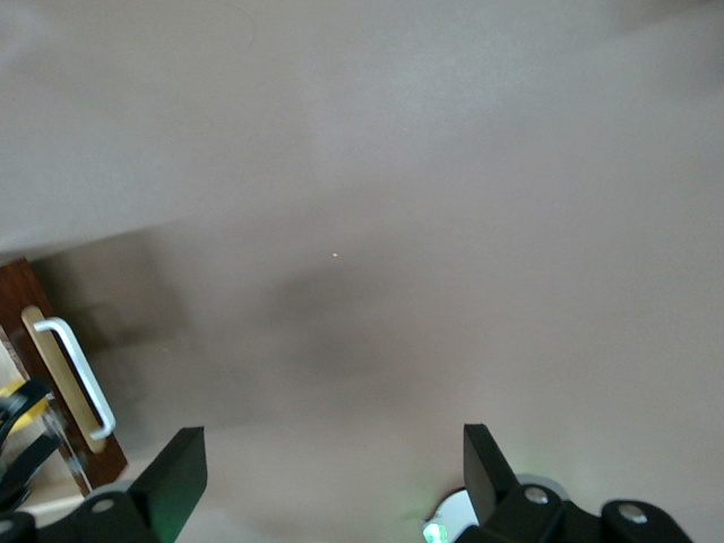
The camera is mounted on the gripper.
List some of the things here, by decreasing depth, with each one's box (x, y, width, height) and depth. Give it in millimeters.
1. yellow object: [0, 379, 49, 55], 543 mm
2. brown wooden drawer: [0, 259, 127, 236], 519 mm

